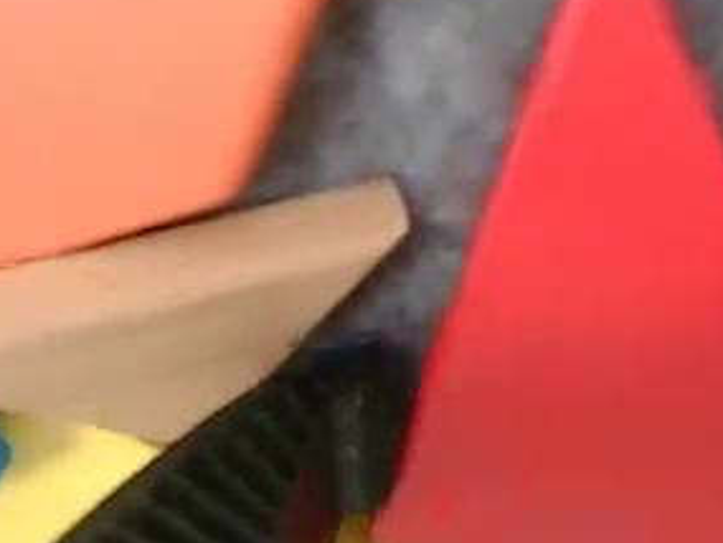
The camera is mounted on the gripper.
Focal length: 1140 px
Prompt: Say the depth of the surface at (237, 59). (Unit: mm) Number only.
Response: 92

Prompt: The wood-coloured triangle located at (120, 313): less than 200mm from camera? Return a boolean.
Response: true

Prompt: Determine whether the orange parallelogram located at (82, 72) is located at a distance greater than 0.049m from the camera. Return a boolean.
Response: true

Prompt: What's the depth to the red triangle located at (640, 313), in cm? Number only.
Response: 10.0

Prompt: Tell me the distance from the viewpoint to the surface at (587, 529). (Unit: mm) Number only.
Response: 116

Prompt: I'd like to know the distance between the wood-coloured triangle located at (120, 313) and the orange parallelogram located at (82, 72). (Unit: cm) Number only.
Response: 2.2

